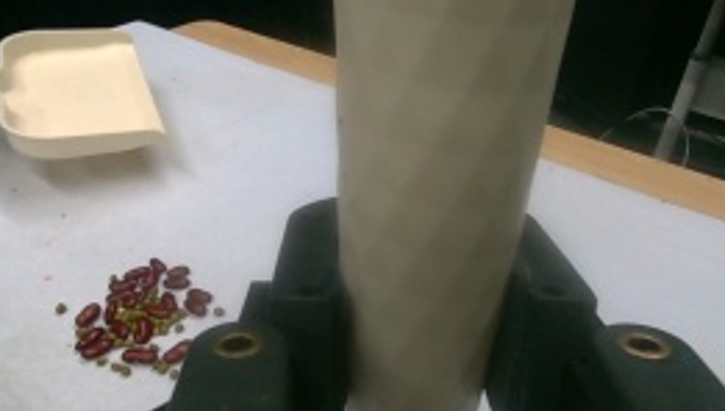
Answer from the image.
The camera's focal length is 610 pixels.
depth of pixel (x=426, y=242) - 70mm
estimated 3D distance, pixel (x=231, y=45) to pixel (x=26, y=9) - 731mm
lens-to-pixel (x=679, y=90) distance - 1526mm
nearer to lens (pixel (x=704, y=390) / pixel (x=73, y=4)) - pixel (x=704, y=390)
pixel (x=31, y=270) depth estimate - 345mm
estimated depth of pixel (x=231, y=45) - 697mm
